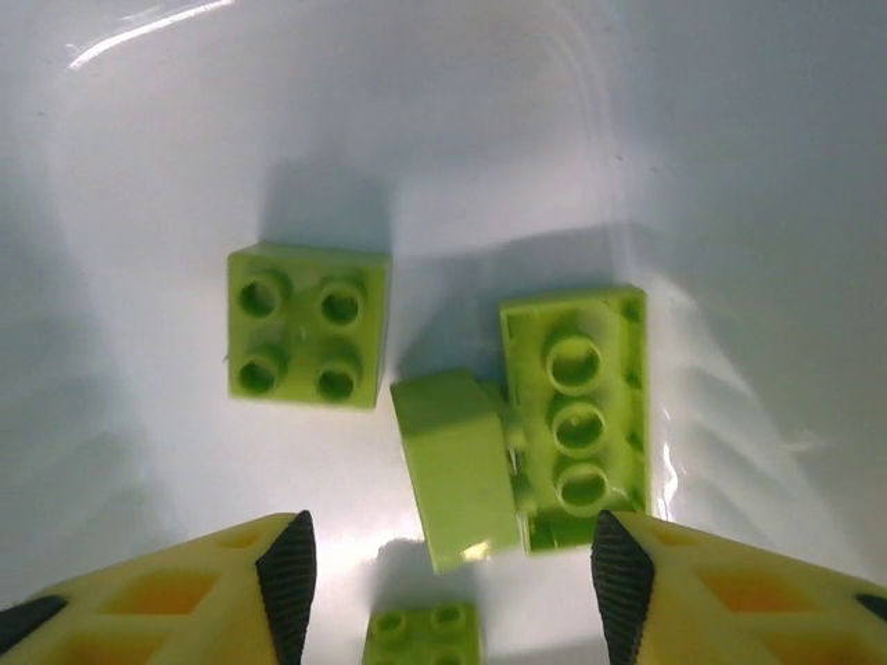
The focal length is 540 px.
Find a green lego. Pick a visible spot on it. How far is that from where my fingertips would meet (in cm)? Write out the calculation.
Where the fingertips would meet: at (453, 539), depth ≈ 9.3 cm
Green lego: at (306, 308), depth ≈ 11.0 cm
Forward = object depth - fingertip depth = 11.0 - 9.3 = 1.7 cm
Right of the fingertips ≈ -3.0 cm
Down from the fingertips ≈ -4.1 cm
Total distance = √(forward² + right² + down²) = √(1.7² + (-3.0)² + (-4.1)²) = 5.4 cm
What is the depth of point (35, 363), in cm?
11.9
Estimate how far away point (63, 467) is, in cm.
12.1
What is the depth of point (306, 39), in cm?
11.3
